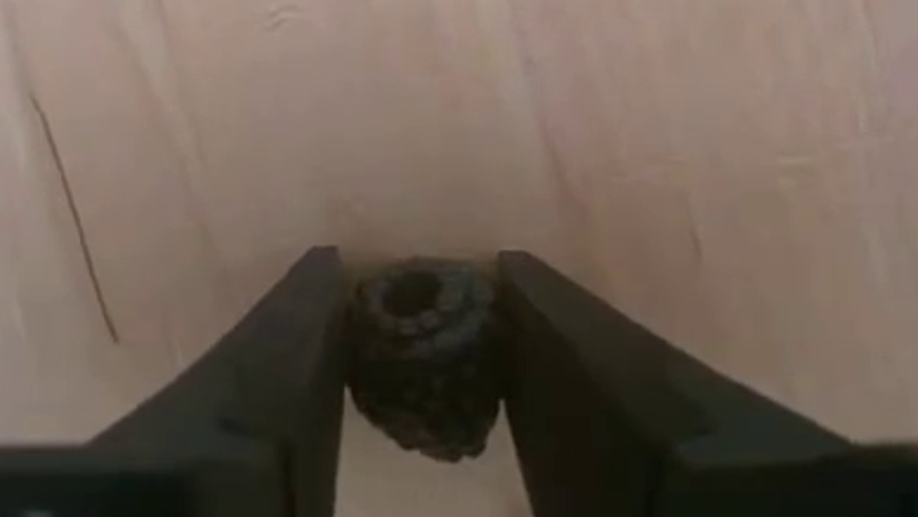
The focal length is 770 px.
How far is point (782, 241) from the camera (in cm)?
10.1
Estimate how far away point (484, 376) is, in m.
0.090
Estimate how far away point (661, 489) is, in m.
0.062
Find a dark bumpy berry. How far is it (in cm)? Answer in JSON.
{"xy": [423, 317], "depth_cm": 9.0}
